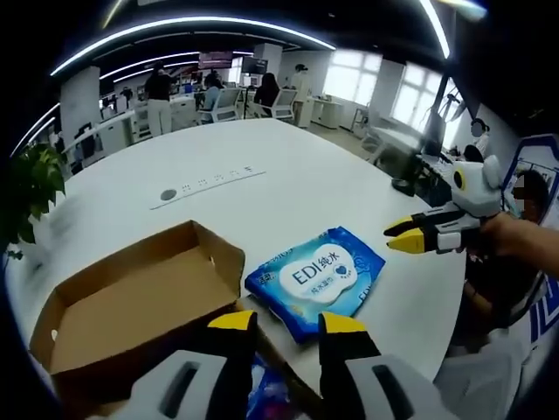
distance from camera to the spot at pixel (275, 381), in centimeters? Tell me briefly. The spot at pixel (275, 381) sits about 11.4 centimetres away.
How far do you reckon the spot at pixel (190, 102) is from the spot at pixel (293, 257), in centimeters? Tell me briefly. 292.3 centimetres or so.
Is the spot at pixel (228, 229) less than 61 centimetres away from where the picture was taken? yes
